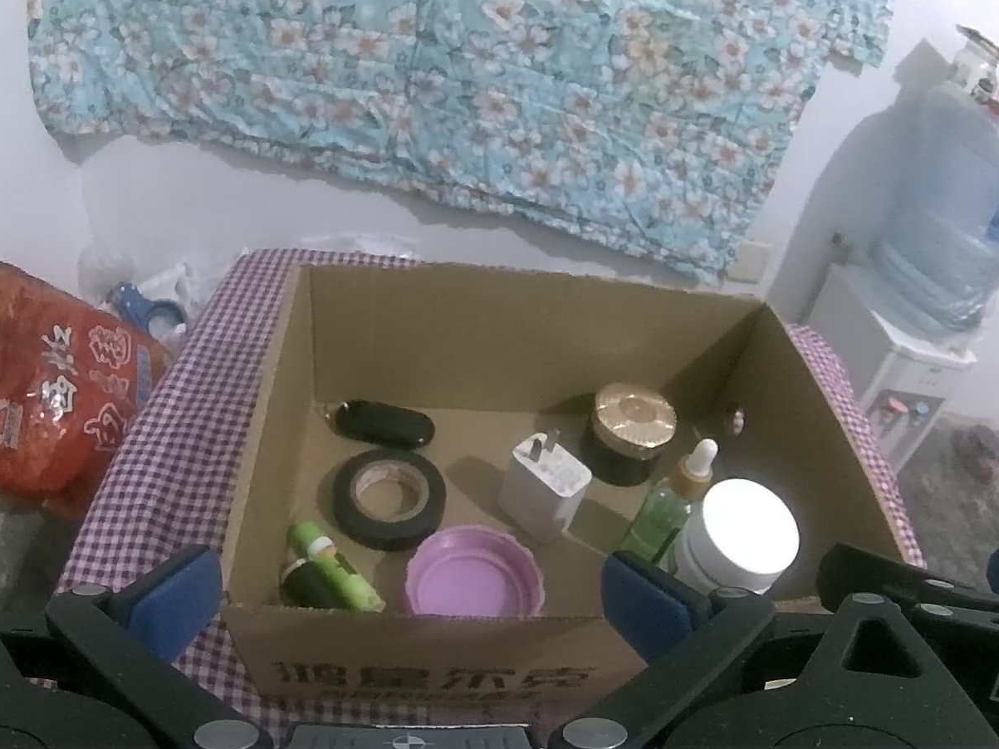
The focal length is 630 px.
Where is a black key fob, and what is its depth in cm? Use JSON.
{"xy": [389, 423], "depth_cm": 39.3}
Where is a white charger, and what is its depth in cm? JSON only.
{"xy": [545, 486], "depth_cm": 32.8}
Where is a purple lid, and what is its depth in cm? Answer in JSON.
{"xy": [474, 573], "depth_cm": 33.0}
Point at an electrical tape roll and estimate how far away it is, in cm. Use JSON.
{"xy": [389, 500], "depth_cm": 36.4}
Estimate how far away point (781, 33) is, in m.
0.684
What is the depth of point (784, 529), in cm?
23.9
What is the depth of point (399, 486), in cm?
37.1
